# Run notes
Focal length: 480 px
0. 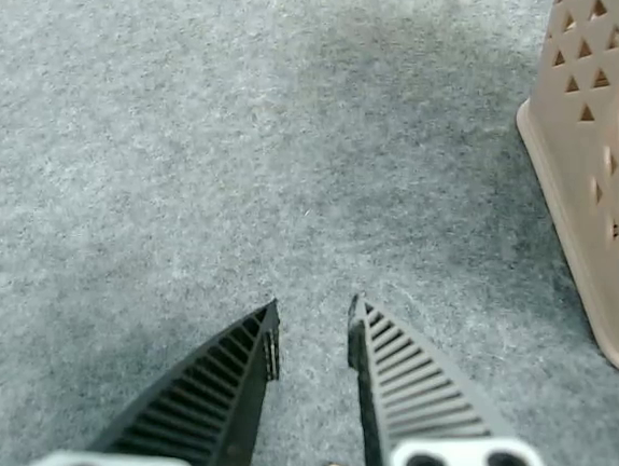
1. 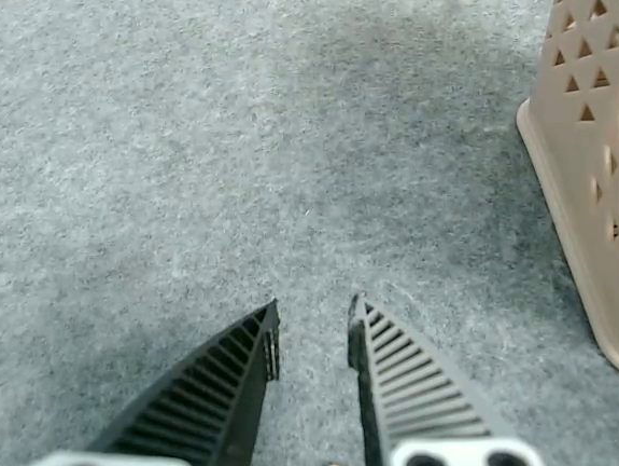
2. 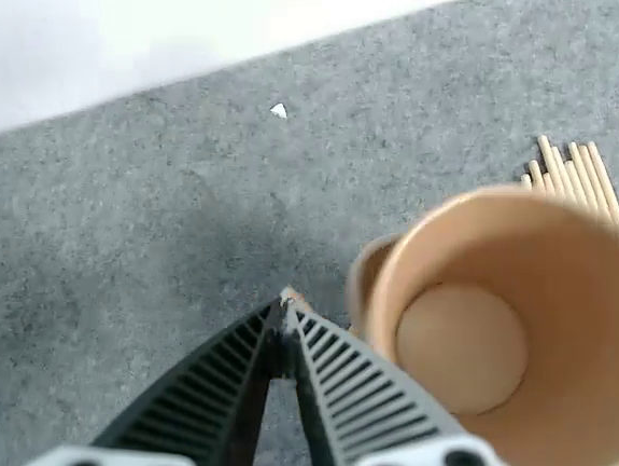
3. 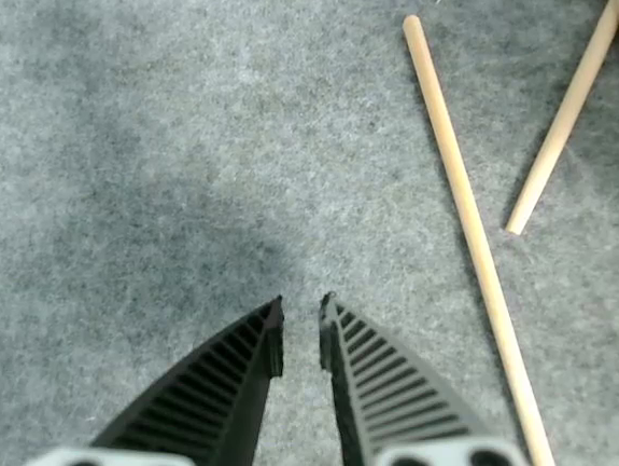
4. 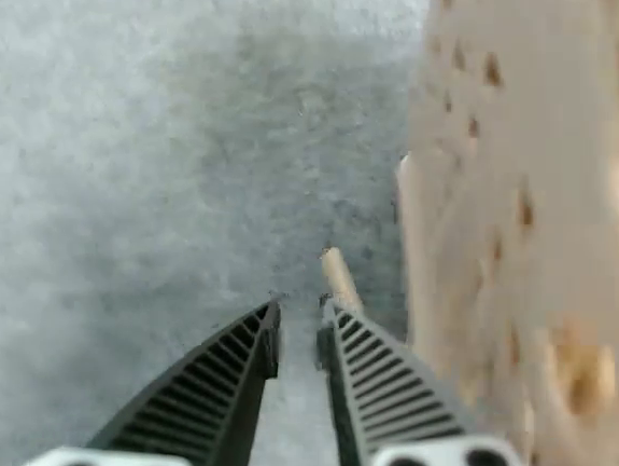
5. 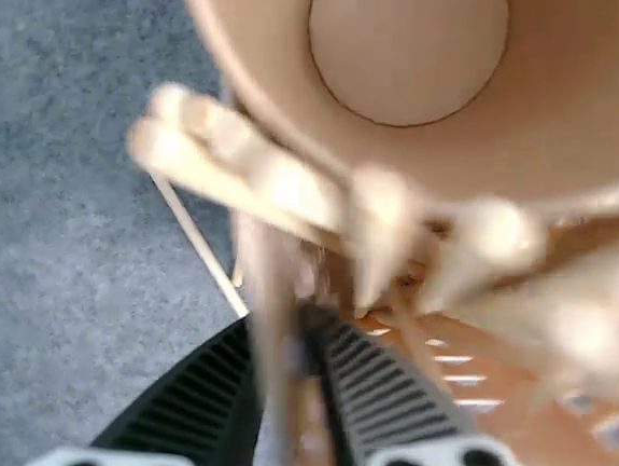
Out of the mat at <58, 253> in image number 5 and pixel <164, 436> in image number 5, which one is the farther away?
mat at <58, 253> in image number 5
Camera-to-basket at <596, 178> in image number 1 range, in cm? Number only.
16.8
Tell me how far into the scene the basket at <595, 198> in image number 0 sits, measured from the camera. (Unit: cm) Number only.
17.0
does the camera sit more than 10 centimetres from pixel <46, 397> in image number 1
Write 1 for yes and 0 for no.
1
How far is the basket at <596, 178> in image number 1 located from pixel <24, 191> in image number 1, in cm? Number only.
27.1
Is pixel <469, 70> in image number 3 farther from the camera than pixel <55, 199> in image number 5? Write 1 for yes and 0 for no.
0
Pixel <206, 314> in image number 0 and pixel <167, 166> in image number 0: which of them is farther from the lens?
pixel <167, 166> in image number 0
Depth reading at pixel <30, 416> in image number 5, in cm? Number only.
24.2
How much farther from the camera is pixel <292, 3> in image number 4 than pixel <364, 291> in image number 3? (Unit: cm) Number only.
11.2
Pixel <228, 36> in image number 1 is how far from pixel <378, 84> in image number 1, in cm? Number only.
10.9
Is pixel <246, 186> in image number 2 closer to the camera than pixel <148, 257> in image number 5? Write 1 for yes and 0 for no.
0
